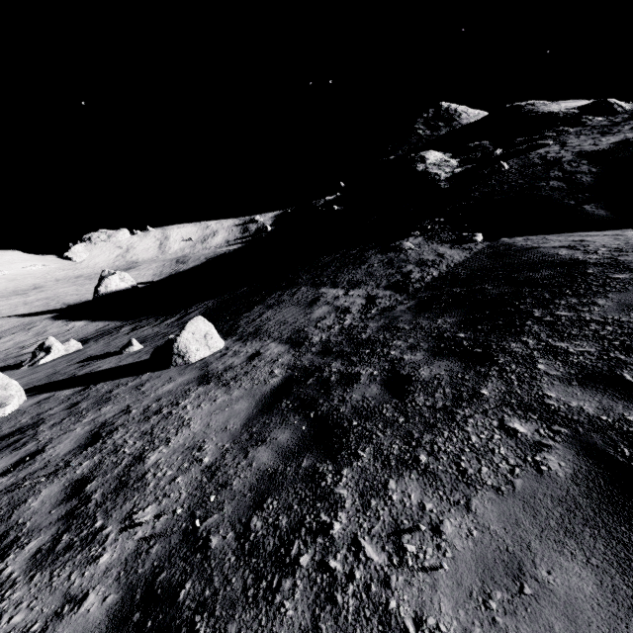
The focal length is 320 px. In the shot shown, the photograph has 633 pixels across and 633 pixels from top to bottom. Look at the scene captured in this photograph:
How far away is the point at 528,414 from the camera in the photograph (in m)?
2.81

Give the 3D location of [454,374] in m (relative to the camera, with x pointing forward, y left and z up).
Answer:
(3.79, -1.65, -0.69)

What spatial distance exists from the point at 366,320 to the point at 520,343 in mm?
3918

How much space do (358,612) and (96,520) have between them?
2.90m

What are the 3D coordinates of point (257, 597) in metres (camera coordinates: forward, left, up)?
(2.01, 0.37, -1.79)

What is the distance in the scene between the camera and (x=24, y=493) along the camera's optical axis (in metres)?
4.00

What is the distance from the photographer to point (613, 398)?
2.71 meters

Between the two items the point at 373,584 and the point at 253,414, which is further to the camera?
the point at 253,414

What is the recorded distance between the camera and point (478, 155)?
25.3m

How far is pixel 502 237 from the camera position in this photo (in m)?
12.3

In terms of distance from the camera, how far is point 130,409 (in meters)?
5.95

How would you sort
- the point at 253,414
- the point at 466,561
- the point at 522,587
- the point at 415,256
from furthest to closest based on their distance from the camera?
the point at 415,256, the point at 253,414, the point at 466,561, the point at 522,587

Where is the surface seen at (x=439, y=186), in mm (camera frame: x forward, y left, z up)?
(22578, -8784, 9278)

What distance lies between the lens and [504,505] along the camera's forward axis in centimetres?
211

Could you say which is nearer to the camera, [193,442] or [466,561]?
[466,561]

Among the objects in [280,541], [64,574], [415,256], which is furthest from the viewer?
[415,256]

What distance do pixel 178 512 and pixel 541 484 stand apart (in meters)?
2.87

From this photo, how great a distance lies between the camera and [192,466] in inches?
147

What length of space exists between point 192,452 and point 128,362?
7.65m

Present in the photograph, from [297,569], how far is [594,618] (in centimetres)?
159

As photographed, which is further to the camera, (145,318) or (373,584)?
(145,318)

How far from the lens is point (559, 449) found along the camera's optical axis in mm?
2402

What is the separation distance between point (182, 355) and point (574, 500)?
8.02 m
